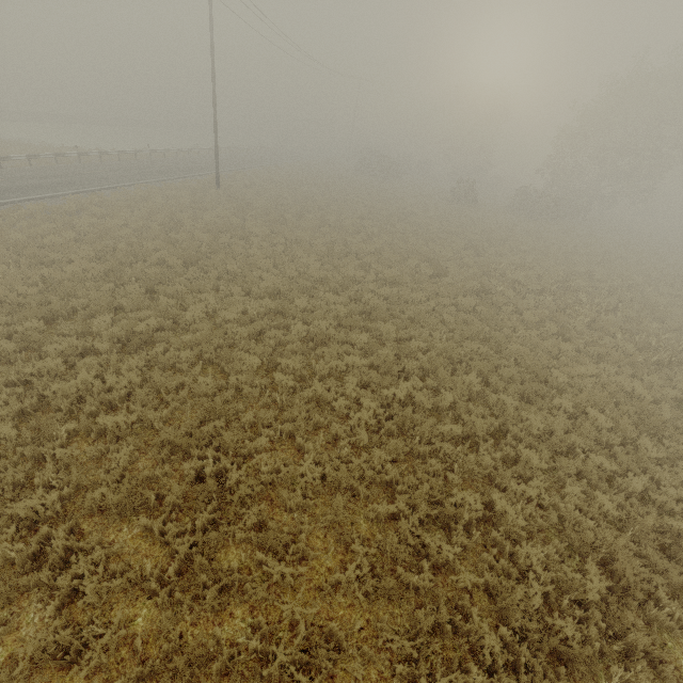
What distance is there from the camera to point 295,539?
230 inches

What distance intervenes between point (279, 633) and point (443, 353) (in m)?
8.12

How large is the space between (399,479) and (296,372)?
3.76 metres

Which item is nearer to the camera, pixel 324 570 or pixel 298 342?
pixel 324 570

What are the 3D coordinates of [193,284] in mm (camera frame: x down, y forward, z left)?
(-2077, 12422, 5376)

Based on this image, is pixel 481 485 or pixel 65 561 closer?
pixel 65 561

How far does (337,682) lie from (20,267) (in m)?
16.0

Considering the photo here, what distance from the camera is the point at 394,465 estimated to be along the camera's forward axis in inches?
291

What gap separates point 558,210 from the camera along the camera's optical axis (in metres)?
34.1

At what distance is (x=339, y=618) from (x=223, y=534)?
2.14 meters

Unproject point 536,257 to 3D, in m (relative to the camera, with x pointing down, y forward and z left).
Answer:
(-5.43, 22.12, -12.62)

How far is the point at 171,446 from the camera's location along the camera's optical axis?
6.77m

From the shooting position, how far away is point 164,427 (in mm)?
7078

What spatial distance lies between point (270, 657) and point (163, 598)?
5.57ft

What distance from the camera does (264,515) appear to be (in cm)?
595

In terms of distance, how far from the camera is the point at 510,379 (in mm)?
10438

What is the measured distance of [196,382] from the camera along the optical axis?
8.73 metres

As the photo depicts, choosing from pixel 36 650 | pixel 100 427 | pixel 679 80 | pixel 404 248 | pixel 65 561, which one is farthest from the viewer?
pixel 679 80

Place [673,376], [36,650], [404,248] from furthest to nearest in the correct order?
[404,248]
[673,376]
[36,650]

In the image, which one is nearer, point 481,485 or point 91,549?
point 91,549
